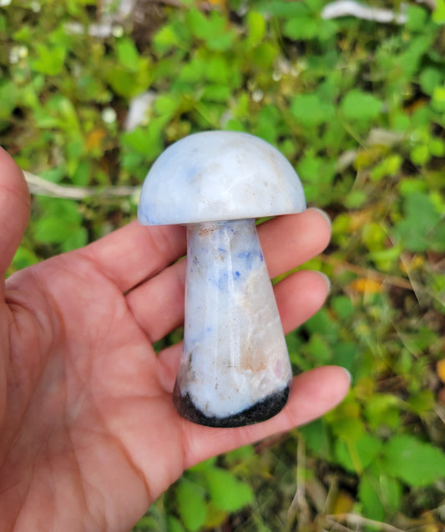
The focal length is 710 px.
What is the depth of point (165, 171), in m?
0.201
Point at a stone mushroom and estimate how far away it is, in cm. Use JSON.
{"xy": [225, 271], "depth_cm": 21.1}
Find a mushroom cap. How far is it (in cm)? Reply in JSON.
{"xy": [219, 181], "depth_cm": 19.4}
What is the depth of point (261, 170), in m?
0.199
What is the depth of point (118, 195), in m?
0.279
